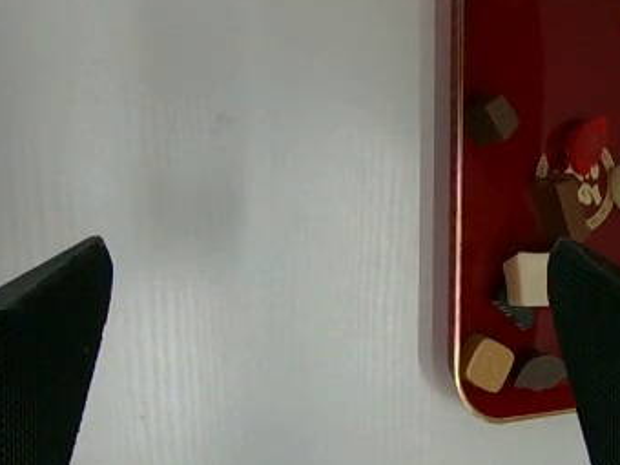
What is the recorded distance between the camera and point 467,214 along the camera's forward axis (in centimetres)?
36.3

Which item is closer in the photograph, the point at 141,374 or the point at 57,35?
the point at 57,35

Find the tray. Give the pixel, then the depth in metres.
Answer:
(562, 4), 0.371 metres

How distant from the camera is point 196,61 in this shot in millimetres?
316

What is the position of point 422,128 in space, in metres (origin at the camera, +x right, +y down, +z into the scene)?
(0.056, -0.052, 0.354)

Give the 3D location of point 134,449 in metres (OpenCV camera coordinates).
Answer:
(-0.077, 0.094, 0.325)

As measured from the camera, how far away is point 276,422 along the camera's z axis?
1.131 feet

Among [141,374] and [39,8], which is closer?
[39,8]

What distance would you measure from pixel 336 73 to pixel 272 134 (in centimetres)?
4.3

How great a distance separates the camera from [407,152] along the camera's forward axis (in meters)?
0.35

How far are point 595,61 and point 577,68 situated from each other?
0.044 ft

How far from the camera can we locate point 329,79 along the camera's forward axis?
13.23 inches

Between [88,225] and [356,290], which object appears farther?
[356,290]

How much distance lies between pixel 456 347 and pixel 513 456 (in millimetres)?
80

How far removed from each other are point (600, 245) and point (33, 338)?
345mm

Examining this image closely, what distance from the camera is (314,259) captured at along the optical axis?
34.3cm

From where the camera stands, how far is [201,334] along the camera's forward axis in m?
0.33

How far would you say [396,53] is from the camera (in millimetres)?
345
